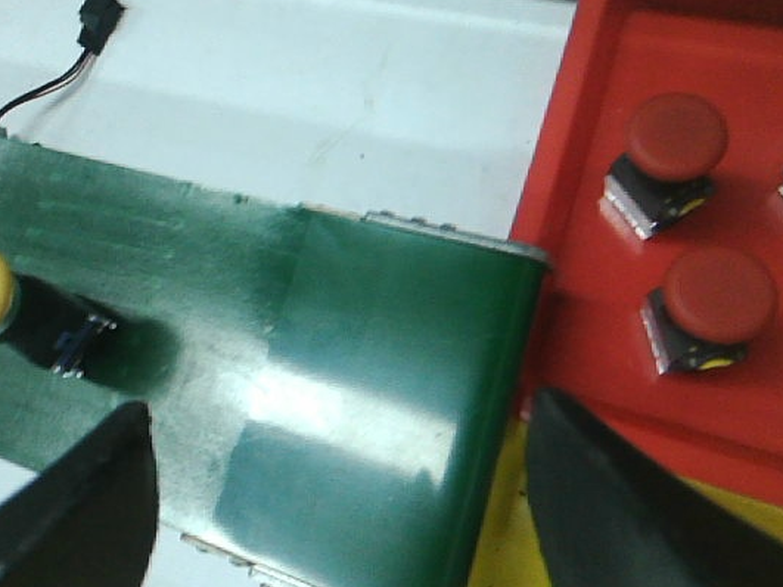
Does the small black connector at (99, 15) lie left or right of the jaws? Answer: left
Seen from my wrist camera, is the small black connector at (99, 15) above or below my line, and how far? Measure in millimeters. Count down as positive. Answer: -49
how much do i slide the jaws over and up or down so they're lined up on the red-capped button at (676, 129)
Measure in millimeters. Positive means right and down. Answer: (131, -15)
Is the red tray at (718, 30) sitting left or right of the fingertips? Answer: right
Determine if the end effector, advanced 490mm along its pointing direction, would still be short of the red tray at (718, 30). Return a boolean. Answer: False
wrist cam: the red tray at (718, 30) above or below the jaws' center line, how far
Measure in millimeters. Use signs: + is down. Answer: -46
